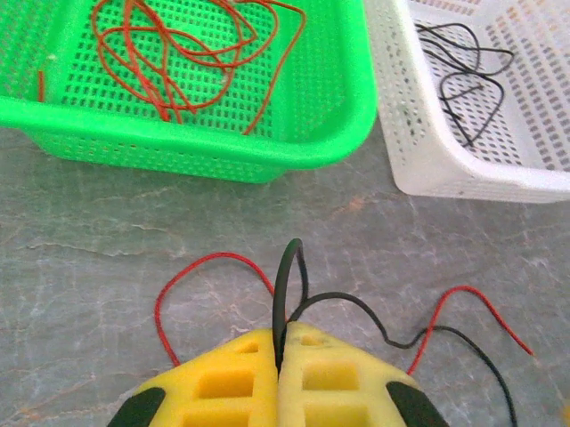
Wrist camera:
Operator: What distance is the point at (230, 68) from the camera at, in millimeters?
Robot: about 326 mm
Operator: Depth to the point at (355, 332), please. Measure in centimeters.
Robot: about 26.8 cm
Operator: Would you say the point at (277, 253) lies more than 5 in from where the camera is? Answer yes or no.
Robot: yes
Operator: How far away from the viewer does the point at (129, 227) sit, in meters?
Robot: about 0.251 m
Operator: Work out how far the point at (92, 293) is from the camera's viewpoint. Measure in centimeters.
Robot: about 22.8 cm
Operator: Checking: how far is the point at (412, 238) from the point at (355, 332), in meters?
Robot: about 0.106 m
